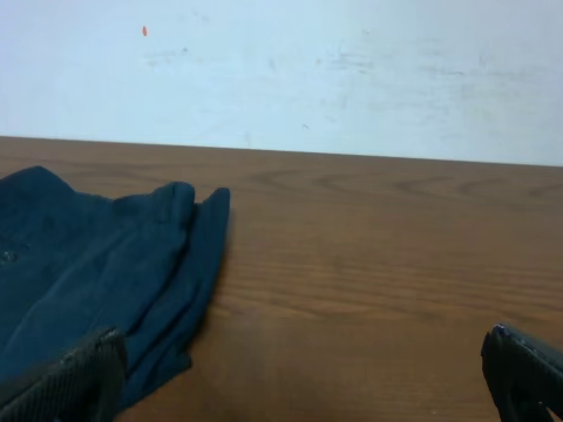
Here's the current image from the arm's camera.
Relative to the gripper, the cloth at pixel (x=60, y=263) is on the left.
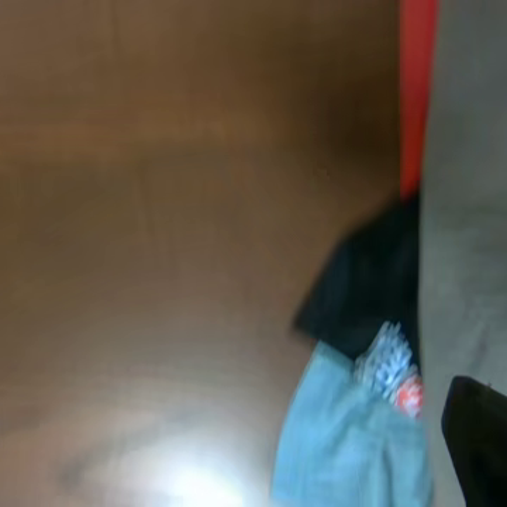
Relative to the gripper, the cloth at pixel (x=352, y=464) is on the right.
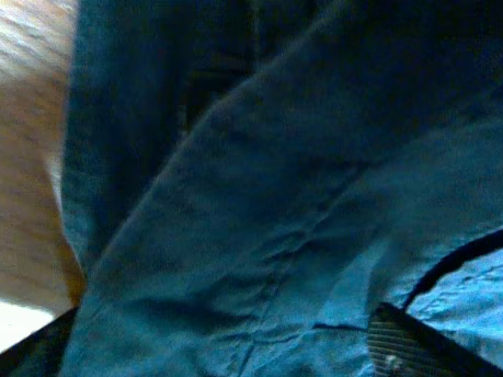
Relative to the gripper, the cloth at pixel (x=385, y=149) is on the right.
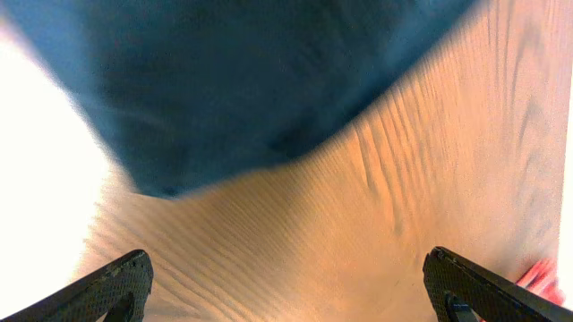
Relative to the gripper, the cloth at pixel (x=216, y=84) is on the left.
